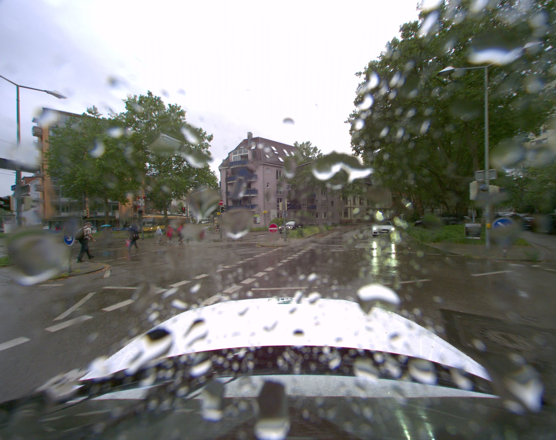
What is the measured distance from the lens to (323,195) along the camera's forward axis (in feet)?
162

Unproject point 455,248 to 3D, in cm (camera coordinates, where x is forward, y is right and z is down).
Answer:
(847, 709, 118)

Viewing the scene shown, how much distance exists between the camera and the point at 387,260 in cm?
773

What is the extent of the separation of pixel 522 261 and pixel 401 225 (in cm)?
1889

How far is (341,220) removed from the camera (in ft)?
159

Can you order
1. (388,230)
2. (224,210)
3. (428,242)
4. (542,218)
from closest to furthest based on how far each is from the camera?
(542,218)
(428,242)
(388,230)
(224,210)

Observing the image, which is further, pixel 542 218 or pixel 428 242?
pixel 428 242

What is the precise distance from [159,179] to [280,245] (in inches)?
714

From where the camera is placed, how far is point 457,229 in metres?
15.0

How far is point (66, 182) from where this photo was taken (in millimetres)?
31664

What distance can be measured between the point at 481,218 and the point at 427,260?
293 centimetres

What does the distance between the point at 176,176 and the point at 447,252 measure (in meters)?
22.8

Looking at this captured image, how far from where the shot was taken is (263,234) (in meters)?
13.0

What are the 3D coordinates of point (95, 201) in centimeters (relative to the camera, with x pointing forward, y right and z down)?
(3514, -3141, -285)

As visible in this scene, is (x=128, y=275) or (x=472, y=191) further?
(x=472, y=191)

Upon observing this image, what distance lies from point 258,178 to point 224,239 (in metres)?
21.1

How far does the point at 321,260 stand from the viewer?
26.3 ft

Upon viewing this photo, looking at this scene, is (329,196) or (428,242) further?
(329,196)

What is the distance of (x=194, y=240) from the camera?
18.2 meters

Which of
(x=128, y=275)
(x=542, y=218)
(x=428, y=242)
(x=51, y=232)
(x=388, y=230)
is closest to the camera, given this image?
(x=128, y=275)

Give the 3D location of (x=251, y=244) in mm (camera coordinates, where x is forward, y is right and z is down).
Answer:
(12975, -1901, 1600)

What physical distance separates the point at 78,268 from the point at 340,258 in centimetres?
933

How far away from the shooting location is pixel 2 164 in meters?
8.04
